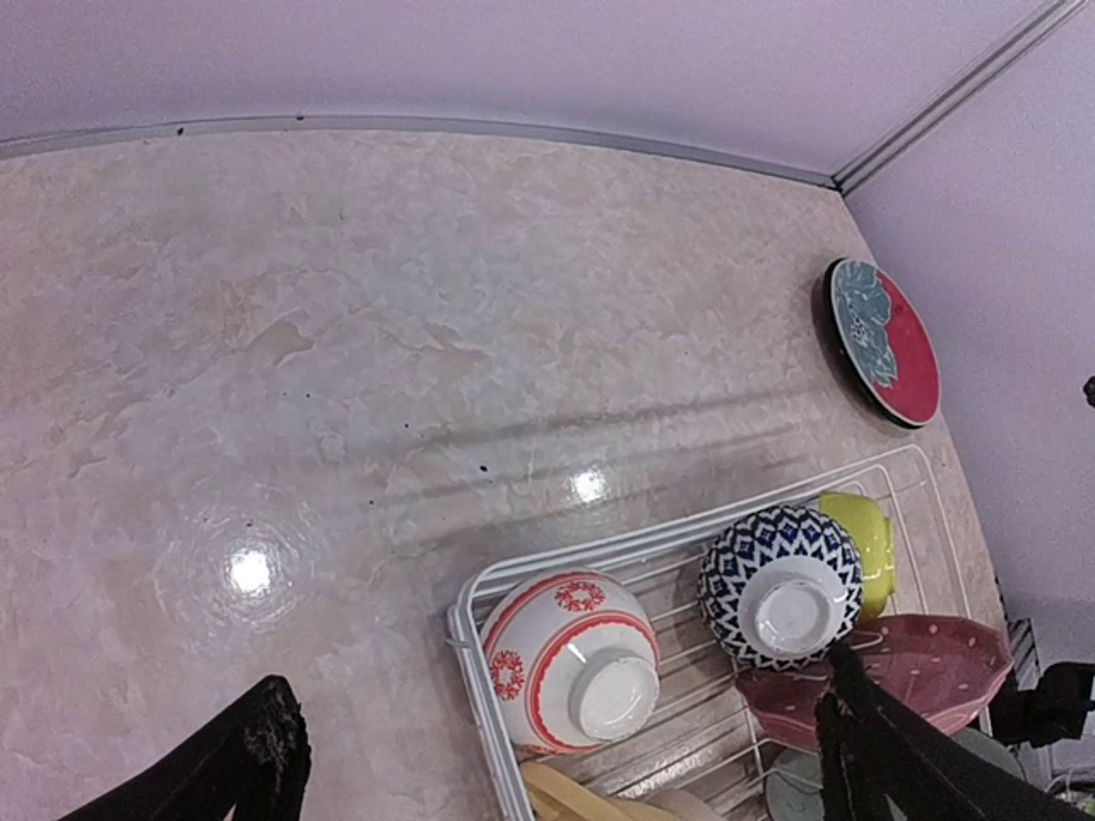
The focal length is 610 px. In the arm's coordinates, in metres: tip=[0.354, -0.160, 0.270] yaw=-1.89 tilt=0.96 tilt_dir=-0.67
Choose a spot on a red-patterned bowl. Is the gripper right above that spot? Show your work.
Red-patterned bowl: pixel (570, 659)
Spot straight below the gripper: (356, 677)
Error right in the picture ≈ 0.092 m
Error up in the picture ≈ 0.012 m
Picture right, in the arm's axes = (cos(yaw), sin(yaw)) = (cos(-1.89), sin(-1.89)) = (-0.314, -0.949)
Picture up, in the arm's axes = (-sin(yaw), cos(yaw)) = (0.949, -0.314)
Move = error right * picture right + error up * picture up = 0.092 * (-0.314, -0.949) + 0.012 * (0.949, -0.314) = (-0.018, -0.091) m
Goal = tip + move = (0.354, -0.160) + (-0.018, -0.091) = (0.336, -0.251) m
Length of the move = sqrt((-0.018)^2 + (-0.091)^2) = 0.093 m
Lined up (within 0.02 m)? 0.093 >= 0.02, so no
